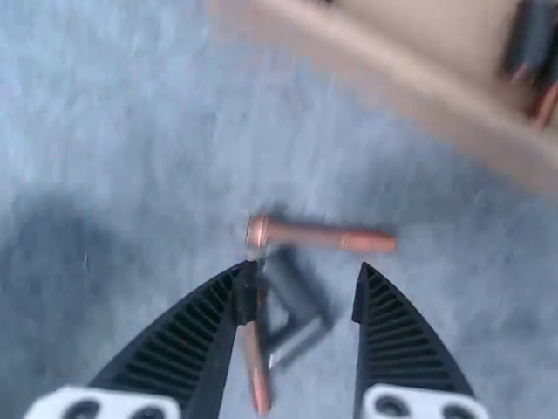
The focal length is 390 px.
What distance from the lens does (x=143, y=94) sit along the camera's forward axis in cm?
18.9

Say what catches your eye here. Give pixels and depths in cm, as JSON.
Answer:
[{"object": "black sleeve", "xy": [292, 292], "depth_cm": 18.9}]

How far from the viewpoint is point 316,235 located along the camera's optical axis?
0.626 feet

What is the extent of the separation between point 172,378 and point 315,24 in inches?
4.27

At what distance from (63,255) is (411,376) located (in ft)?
0.593

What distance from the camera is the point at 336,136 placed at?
0.640 ft

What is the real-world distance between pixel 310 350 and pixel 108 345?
10.6 centimetres

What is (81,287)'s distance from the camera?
201 millimetres

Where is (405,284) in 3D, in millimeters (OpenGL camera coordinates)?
(62, -39, -207)

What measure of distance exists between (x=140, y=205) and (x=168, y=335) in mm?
115

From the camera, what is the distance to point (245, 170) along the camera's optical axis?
195mm

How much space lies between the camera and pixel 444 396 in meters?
0.077

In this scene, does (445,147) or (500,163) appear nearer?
(500,163)

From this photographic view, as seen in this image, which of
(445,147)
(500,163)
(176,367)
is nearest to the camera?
(176,367)

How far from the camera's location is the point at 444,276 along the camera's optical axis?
207 millimetres

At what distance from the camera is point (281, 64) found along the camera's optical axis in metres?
0.190

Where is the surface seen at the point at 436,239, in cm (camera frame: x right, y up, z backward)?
(7.7, -1.5, -20.4)

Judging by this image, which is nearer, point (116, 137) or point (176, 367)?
point (176, 367)
